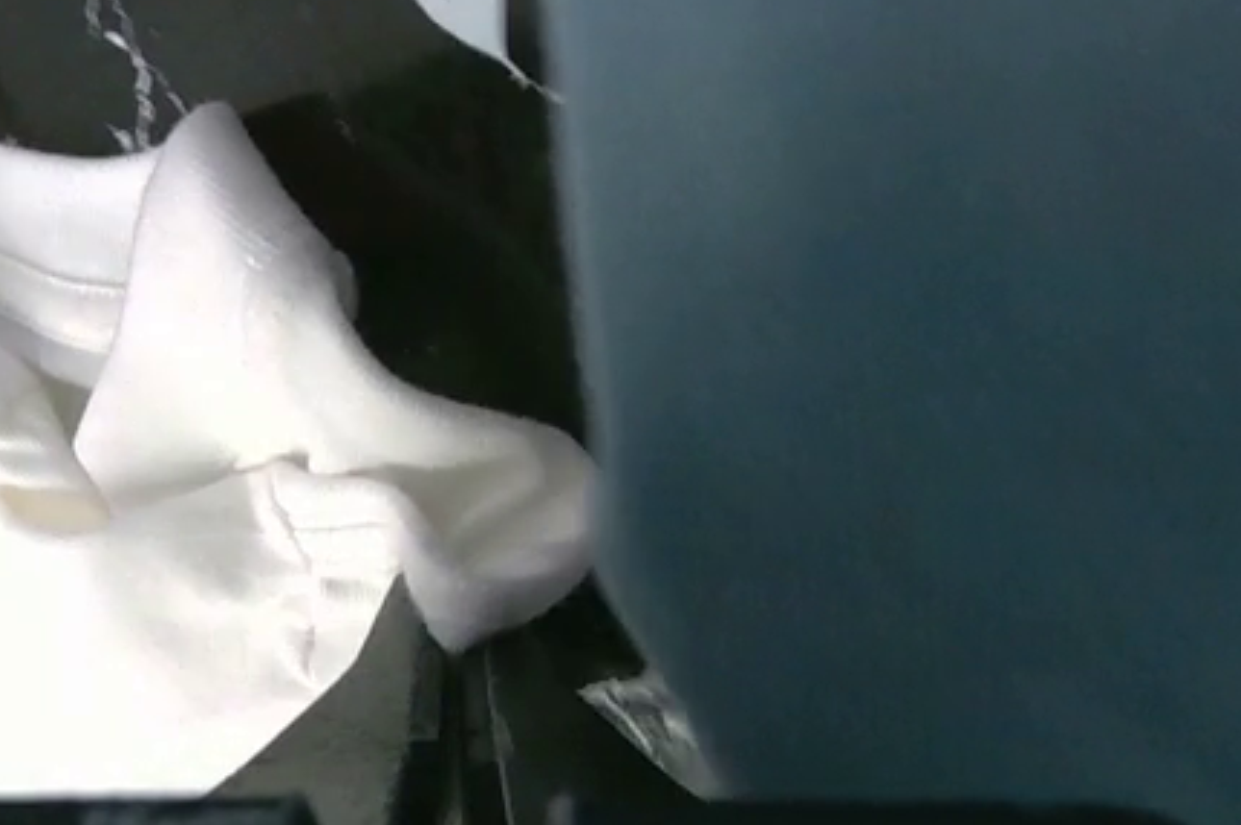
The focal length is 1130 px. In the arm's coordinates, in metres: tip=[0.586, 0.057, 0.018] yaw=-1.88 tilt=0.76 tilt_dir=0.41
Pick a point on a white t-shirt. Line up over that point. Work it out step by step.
White t-shirt: pixel (30, 465)
Going straight down, the gripper lands at: (475, 583)
Gap right in the image ≈ -0.069 m
Gap up in the image ≈ 0.009 m
Image right, in the arm's axes = (cos(yaw), sin(yaw)) = (cos(-1.88), sin(-1.88)) = (-0.304, -0.953)
Image up, in the arm's axes = (-sin(yaw), cos(yaw)) = (0.953, -0.304)
Move = gap right × image right + gap up × image up = -0.069 × (-0.304, -0.953) + 0.009 × (0.953, -0.304) = (0.030, 0.063) m
Target = tip + move = (0.586, 0.057) + (0.030, 0.063) = (0.616, 0.120) m
Distance to move = √(0.030² + 0.063²) = 0.070 m
Lined up before the move (within 0.02 m)? 0.070 ≥ 0.02, so no
